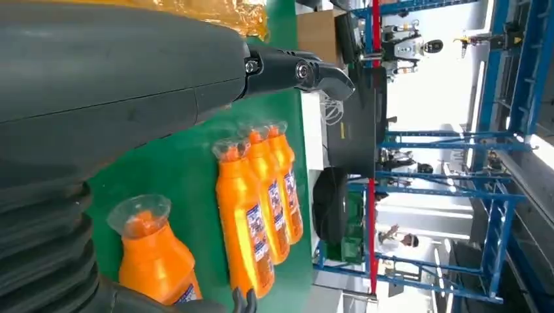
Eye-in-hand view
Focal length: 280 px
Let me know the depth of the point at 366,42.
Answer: 209.0 centimeters
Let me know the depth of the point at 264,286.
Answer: 48.3 centimeters
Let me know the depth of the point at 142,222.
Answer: 28.2 centimeters
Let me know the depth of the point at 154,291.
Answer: 28.0 centimeters
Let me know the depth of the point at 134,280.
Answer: 28.1 centimeters
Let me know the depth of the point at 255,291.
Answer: 46.4 centimeters
